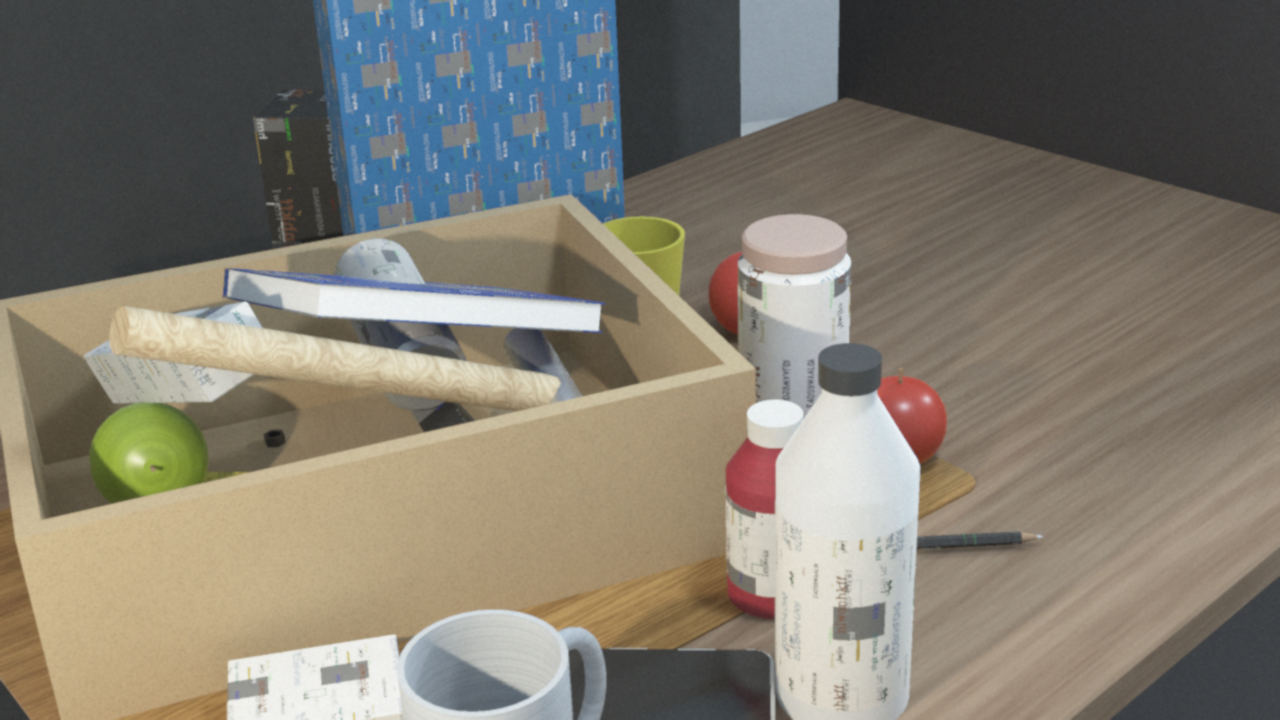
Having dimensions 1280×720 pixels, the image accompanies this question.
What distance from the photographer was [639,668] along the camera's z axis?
0.869 metres

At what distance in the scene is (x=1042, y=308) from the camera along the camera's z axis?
1.259m

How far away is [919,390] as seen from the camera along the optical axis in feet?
3.391

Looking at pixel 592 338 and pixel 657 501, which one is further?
pixel 592 338

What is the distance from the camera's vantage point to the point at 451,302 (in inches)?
37.01

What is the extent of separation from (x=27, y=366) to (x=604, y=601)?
418 millimetres

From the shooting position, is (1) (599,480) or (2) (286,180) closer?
(1) (599,480)

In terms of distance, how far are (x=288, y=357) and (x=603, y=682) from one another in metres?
0.247

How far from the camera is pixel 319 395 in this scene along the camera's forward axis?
1150 millimetres

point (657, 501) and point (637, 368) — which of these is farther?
point (637, 368)

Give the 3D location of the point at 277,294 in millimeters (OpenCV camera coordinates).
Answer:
(-207, -37, 935)

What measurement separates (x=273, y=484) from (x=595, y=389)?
0.358 meters

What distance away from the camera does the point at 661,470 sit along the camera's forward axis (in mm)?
931

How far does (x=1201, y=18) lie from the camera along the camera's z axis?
1396mm

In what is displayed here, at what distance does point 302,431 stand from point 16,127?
388mm

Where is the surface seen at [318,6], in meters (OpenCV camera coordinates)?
(-0.216, -0.238, 1.101)

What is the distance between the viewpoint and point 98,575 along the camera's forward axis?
2.699ft
